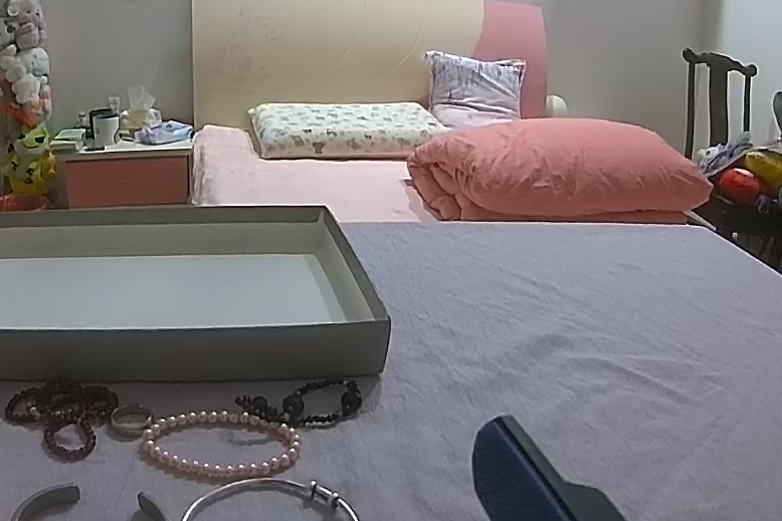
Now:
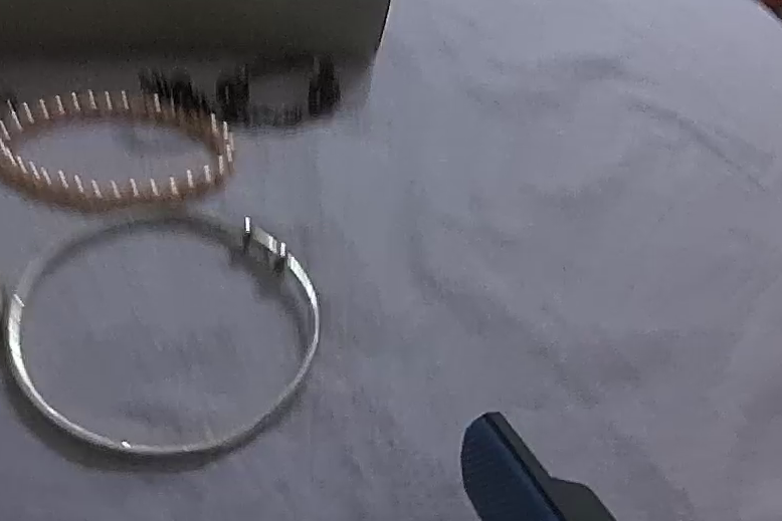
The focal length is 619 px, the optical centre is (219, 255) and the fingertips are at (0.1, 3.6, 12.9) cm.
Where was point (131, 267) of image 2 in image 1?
[244, 511]
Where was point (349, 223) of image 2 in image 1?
[373, 478]
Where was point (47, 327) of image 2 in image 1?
out of view
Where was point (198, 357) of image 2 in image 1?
out of view
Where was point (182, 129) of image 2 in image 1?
[264, 432]
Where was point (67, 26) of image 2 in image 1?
[178, 364]
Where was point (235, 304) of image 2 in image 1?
out of view
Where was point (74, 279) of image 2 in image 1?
[210, 519]
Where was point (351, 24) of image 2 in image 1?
[365, 351]
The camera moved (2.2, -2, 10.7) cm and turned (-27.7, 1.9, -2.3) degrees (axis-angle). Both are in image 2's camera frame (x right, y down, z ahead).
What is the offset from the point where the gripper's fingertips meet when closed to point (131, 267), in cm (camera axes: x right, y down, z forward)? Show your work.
In image 1: (244, 511)
Lens distortion: significant, but it mostly cancels in the depth
Corrected for the turn = (244, 511) rotated by (27.7, -1.9, 2.3) degrees = (218, 199)
Disparity in x = 218 − 131 = 87 px
Pixels from centre = 218 − 219 = -1 px
Depth = (focal length × move right − pixels from centre × move ahead) / disparity = (619 × 2.2 − (-1) × 10.7) / 87 = (1361.8 − (-10.7)) / 87 = 1372.5 / 87 = 15.8 cm
Right of the camera = (x − centre x) × depth / focal length = (131 − 219) × 15.8 / 619 = -2.2 cm
Down from the camera = (y − centre y) × depth / focal length = (267 − 255) × 15.8 / 619 = 0.3 cm
Offset = (right, down, depth) − fingertips = (-2.2, 0.3, 15.8) − (0.1, 3.6, 12.9) = (-2.3, -3.3, 2.9) cm
Between the fingers? no
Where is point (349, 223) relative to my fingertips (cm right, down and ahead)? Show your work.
In image 1: (373, 478)
Lens distortion: too large to triangulate
Estimated depth ≈ 16.4 cm
Right of the camera = (x − centre x) × depth / focal length = (349 − 219) × 16.4 / 619 = 3.4 cm
Down from the camera = (y − centre y) × depth / focal length = (223 − 255) × 16.4 / 619 = -0.8 cm
Offset = (right, down, depth) − fingertips = (3.4, -0.8, 16.4) − (0.1, 3.6, 12.9) = (3.3, -4.4, 3.5) cm
Between the fingers? no
